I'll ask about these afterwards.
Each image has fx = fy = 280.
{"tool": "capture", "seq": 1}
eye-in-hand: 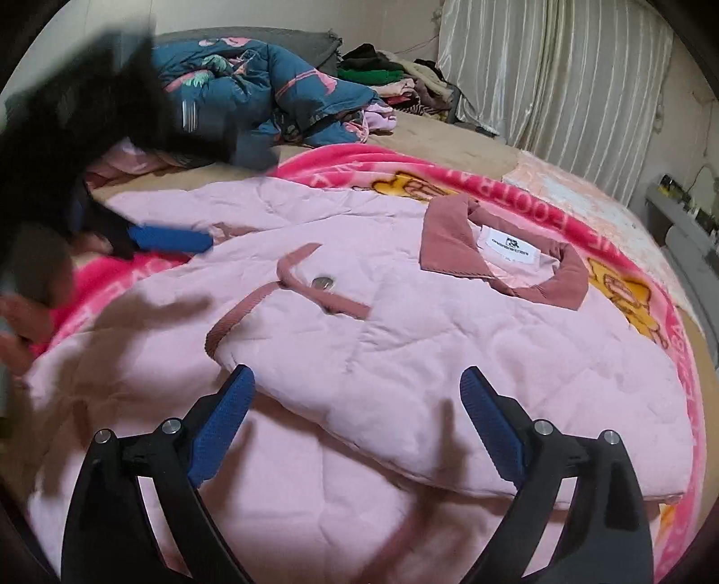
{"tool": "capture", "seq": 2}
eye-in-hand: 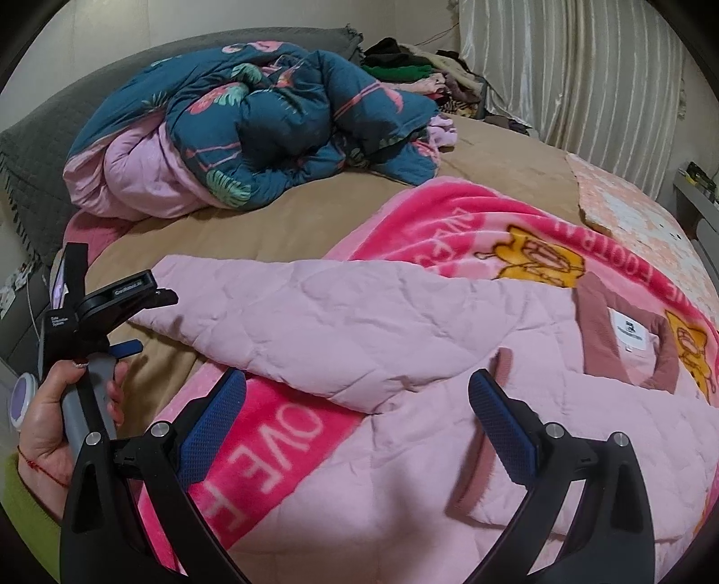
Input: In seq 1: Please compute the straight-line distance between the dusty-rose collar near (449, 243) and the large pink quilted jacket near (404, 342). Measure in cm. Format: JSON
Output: {"estimate_cm": 17.1}
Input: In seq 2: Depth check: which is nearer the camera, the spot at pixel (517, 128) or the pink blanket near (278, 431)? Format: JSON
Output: {"estimate": "pink blanket near (278, 431)"}
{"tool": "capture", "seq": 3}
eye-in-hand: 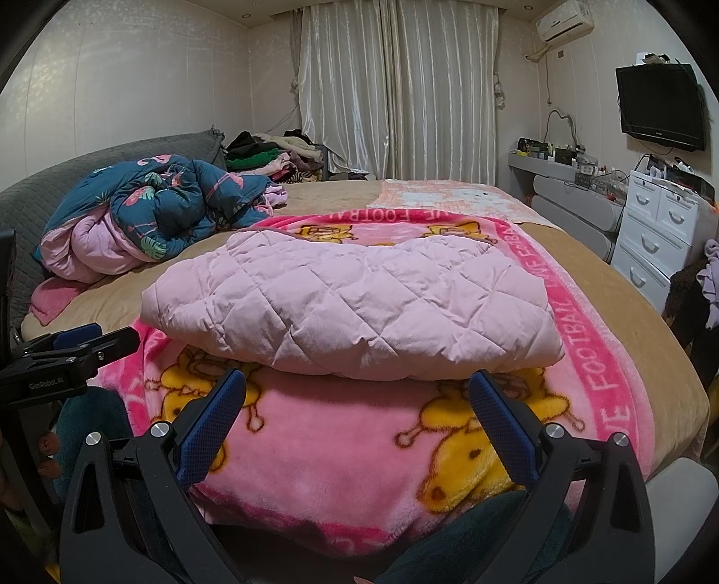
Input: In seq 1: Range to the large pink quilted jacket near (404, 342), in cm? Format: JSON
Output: {"estimate_cm": 15.5}
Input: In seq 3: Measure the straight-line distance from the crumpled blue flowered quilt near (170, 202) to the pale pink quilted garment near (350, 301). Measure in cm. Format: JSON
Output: {"estimate_cm": 95.3}
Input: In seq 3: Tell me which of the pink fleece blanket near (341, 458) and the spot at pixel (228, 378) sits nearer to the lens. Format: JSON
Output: {"estimate": "spot at pixel (228, 378)"}
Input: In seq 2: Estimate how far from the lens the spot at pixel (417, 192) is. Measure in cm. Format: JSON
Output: {"estimate_cm": 47.6}
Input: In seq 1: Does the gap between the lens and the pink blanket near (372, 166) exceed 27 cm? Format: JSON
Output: {"estimate": true}
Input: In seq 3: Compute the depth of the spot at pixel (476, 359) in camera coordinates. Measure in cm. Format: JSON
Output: {"estimate_cm": 25.5}
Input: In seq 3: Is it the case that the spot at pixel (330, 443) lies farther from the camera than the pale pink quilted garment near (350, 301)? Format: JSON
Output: {"estimate": false}
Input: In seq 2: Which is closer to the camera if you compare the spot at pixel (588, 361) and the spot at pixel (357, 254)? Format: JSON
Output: {"estimate": "spot at pixel (588, 361)"}
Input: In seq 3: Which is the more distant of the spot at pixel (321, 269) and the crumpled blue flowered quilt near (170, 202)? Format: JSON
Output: {"estimate": "crumpled blue flowered quilt near (170, 202)"}
